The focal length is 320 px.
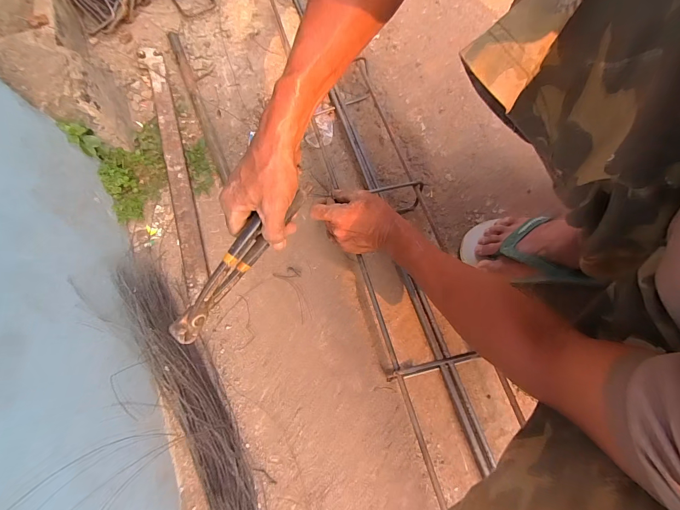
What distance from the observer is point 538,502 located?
0.767 feet

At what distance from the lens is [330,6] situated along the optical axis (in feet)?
0.857

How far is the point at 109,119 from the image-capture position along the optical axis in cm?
54.0

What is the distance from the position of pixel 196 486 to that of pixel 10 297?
330mm

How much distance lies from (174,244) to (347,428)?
415mm

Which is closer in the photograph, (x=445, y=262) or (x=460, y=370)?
(x=445, y=262)

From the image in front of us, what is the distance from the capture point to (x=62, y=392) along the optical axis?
1.046 feet

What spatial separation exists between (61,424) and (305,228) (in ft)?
1.331

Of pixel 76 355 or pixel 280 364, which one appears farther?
pixel 280 364

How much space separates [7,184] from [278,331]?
0.369 m

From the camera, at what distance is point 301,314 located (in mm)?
518

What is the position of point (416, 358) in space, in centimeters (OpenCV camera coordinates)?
(11.8, 15.9, 49.1)

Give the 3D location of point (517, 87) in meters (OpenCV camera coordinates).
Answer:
(0.114, -0.108, 0.206)

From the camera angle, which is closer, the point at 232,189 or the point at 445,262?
the point at 232,189

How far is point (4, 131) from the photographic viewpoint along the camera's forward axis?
37.0cm

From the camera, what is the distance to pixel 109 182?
20.81 inches

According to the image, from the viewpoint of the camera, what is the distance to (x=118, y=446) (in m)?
0.352

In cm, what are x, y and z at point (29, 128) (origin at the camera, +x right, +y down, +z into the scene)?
(-39.7, -16.1, 40.8)

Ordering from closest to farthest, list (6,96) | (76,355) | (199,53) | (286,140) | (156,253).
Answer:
(286,140) → (76,355) → (6,96) → (156,253) → (199,53)

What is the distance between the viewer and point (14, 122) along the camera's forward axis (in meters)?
0.387

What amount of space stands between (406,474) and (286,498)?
0.543 ft

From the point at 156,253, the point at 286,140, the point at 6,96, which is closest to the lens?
the point at 286,140

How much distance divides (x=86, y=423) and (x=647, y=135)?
53.8 centimetres
